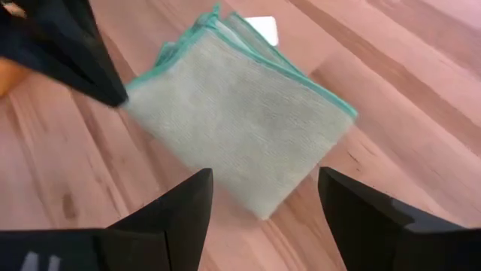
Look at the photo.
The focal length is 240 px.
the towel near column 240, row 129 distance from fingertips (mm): 127
